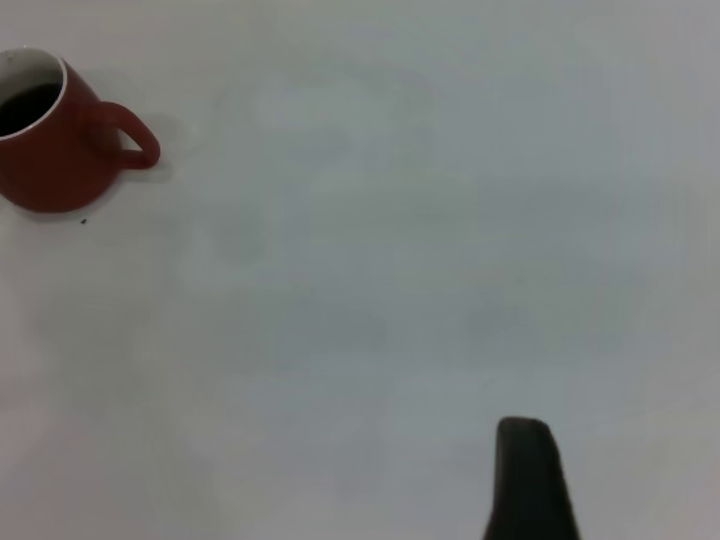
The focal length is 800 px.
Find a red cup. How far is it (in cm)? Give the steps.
Position in the image: (46, 154)
Edge pixels: (3, 196), (87, 86)
Size in the image = sqrt((87 - 3)**2 + (196 - 86)**2) = 138 px
Real size ~ 10.0 cm
Distance = focal length * real size / size in the image = 800 * 10.0 / 138 = 58.0 cm
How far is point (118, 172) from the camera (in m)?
0.60
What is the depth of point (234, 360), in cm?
52.2
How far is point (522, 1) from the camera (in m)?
0.67
